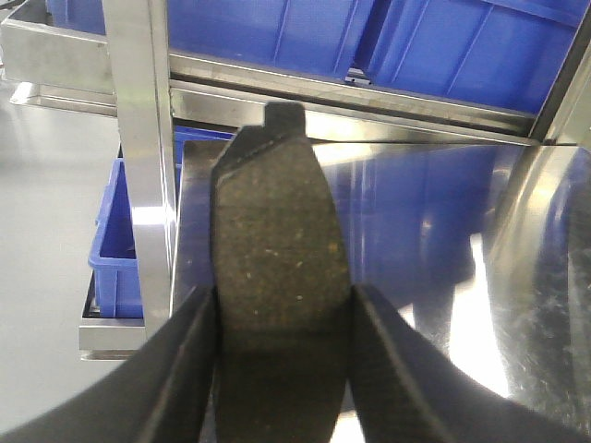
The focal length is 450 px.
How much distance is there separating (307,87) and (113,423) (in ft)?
2.018

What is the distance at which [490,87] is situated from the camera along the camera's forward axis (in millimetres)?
745

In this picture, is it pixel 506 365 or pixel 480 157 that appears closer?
pixel 506 365

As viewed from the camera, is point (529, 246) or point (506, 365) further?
point (529, 246)

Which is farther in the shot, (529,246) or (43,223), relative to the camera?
(43,223)

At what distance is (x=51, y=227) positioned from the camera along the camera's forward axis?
1.717 m

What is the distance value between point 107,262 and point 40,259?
2.967 feet

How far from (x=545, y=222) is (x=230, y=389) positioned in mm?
529

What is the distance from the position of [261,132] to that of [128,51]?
47.1 centimetres

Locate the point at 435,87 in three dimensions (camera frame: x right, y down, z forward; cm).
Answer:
(24.0, -18.5, 73.1)

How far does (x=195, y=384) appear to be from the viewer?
9.0 centimetres

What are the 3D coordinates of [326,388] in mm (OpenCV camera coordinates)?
(10, 46, 113)

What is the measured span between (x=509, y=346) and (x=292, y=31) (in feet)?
1.683

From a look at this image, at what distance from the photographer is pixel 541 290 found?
0.440m

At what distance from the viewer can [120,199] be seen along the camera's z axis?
1004 mm

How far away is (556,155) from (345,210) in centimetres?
38.3

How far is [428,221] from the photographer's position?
0.514 m

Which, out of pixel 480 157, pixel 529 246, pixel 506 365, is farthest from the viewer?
pixel 480 157

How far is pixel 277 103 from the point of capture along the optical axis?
0.120m

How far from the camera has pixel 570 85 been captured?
66.1 centimetres

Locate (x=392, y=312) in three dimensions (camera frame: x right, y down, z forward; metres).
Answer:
(0.024, 0.025, 0.102)

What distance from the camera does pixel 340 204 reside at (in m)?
0.526

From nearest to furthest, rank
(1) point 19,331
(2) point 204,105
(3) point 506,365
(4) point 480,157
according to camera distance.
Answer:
(3) point 506,365
(2) point 204,105
(4) point 480,157
(1) point 19,331
